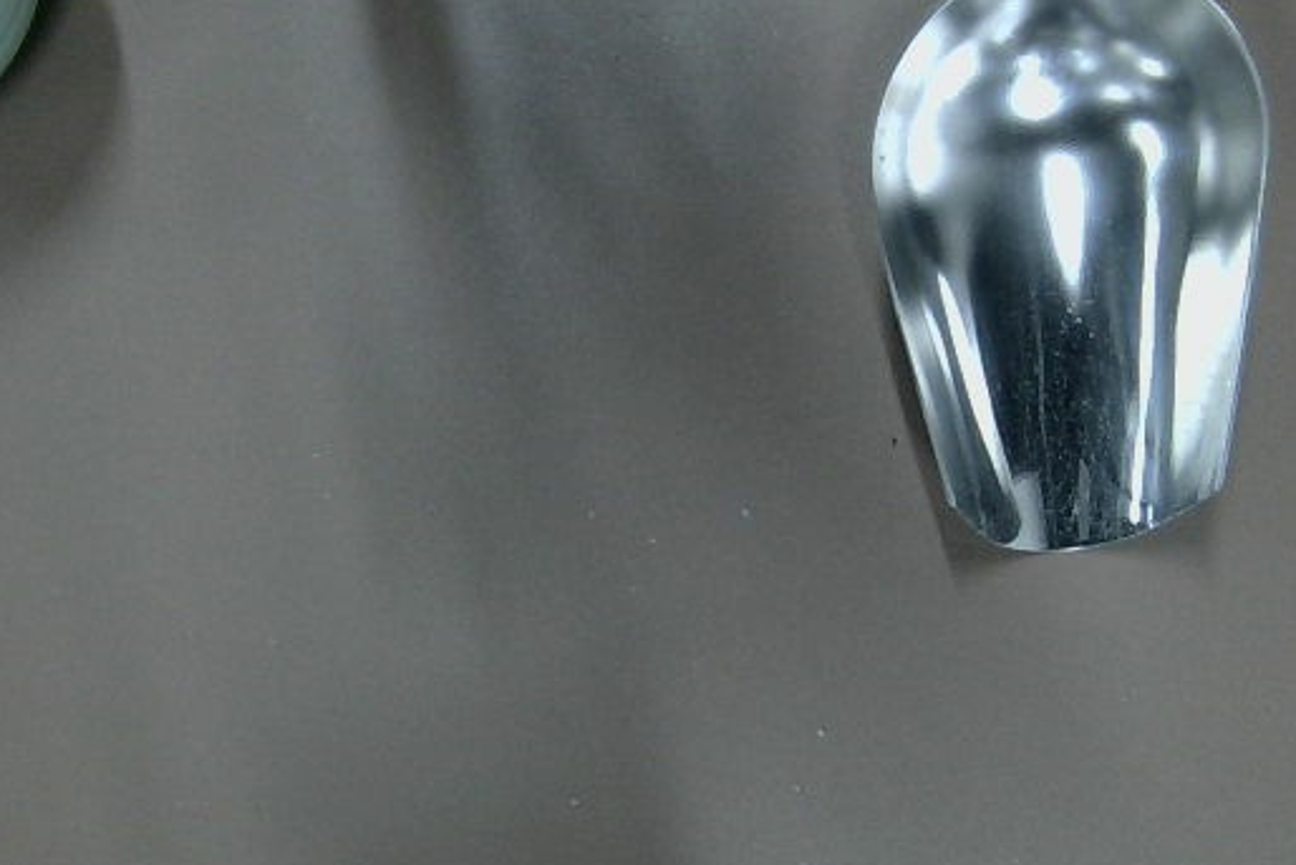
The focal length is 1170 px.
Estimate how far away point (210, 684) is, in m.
0.334
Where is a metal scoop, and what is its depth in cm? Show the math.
Position in the image: (1075, 122)
Edges: (883, 232), (1256, 232)
Apparent span = 1256 − 883 = 373 px
Real span ≈ 9.0 cm
Distance from the camera = focal length × real span / apparent span = 1170 × 9.0 / 373 = 28.2 cm
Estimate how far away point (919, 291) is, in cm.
30.1
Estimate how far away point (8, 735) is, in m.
0.338
